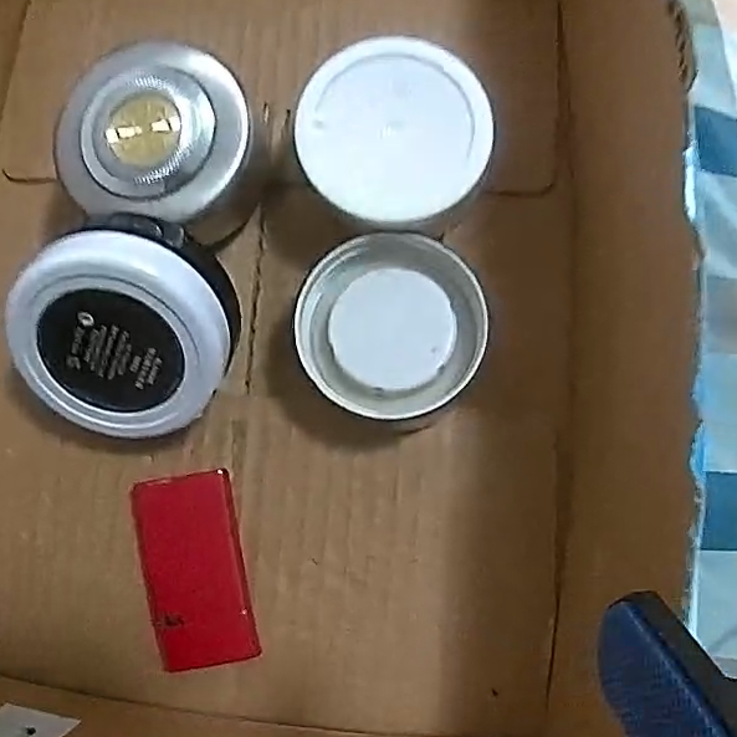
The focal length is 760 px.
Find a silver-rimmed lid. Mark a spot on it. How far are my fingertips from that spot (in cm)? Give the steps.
Where the fingertips would meet: pixel (284, 580), depth ~ 12.9 cm
Silver-rimmed lid: pixel (389, 341), depth ~ 26.3 cm
Ahead = object depth - fingertip depth = 26.3 - 12.9 = 13.4 cm
Right of the fingertips ~ 3.8 cm
Down from the fingertips ~ -4.7 cm
Distance = sqrt(ahead**2 + right**2 + down**2) = sqrt(13.4**2 + 3.8**2 + (-4.7)**2) = 14.7 cm
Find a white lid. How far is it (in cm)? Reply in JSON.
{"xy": [394, 126], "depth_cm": 25.7}
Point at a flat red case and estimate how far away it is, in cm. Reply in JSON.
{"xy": [195, 587], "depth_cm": 28.0}
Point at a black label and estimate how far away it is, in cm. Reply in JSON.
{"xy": [114, 346], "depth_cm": 25.2}
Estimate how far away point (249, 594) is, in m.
0.279
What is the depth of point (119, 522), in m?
0.292
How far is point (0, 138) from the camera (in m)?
0.324
